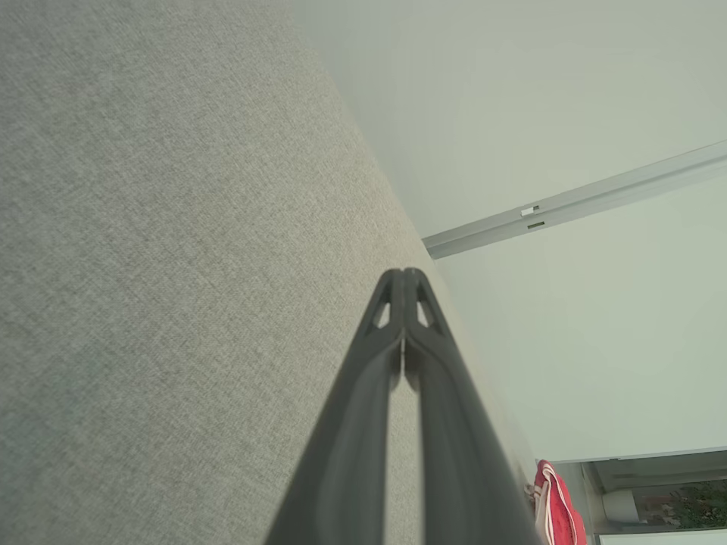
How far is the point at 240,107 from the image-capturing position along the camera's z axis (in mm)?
236

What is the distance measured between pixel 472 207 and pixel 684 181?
39.5 centimetres

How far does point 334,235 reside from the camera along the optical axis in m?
0.285

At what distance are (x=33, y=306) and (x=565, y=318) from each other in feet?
3.247

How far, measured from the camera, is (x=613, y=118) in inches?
23.37

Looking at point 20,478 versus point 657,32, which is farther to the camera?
point 657,32

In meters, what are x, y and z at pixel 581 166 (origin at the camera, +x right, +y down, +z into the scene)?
(0.414, -0.203, 0.659)

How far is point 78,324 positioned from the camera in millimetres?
140

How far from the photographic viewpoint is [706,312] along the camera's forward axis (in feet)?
2.587

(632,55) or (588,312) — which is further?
(588,312)

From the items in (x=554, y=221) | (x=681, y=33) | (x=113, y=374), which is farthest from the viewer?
(x=554, y=221)

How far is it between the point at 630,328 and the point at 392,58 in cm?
83.7

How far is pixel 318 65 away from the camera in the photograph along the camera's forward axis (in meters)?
0.355

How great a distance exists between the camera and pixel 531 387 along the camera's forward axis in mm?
1084

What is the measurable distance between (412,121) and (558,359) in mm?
757

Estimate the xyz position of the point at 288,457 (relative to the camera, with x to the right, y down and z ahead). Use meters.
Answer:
(-0.039, 0.098, 0.201)

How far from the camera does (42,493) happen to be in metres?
0.124

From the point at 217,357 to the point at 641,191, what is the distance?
79.7 centimetres

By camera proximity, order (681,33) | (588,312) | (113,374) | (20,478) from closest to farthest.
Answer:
(20,478) < (113,374) < (681,33) < (588,312)

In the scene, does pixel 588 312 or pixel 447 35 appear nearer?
pixel 447 35

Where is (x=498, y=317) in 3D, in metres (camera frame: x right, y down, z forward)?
(0.356, 0.117, 0.944)

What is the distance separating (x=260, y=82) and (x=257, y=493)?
25.5 centimetres

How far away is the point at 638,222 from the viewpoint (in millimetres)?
700
